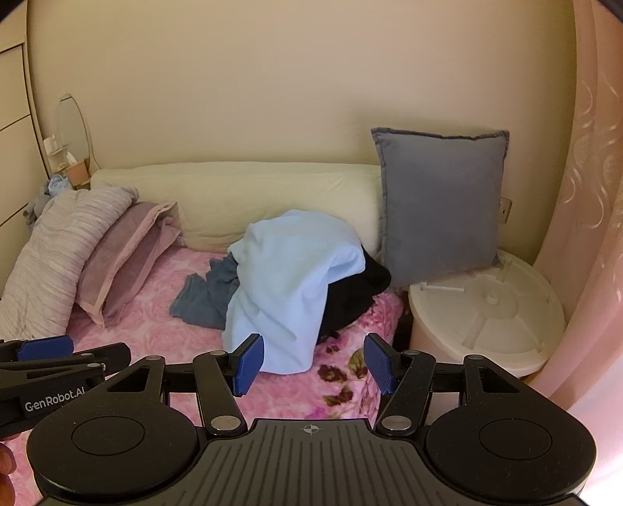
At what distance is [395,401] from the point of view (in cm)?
6.6

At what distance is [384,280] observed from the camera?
70.7 centimetres

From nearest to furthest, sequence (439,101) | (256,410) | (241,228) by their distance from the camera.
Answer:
(256,410)
(439,101)
(241,228)

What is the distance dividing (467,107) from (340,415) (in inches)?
32.88

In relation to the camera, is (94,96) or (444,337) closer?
(444,337)

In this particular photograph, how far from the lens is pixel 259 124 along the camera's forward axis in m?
0.87

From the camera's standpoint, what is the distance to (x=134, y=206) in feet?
2.78

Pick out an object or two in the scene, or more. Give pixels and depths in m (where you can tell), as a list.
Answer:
- pink curtain (584,233)
- lid (491,307): 0.670 m

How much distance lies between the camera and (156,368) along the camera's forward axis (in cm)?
8.0

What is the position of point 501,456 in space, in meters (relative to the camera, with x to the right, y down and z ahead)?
(0.038, 0.037, 0.040)

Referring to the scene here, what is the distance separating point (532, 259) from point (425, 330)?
22.30 inches

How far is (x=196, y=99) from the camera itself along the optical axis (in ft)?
2.84

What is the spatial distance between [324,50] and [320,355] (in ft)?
2.71

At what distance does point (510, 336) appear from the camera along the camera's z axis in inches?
23.14

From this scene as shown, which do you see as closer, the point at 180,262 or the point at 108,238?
the point at 108,238

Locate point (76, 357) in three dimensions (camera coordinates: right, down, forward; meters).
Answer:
(-0.131, 0.048, 0.120)

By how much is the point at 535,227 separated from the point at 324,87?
0.81 metres

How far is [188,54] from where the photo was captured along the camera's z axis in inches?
30.10
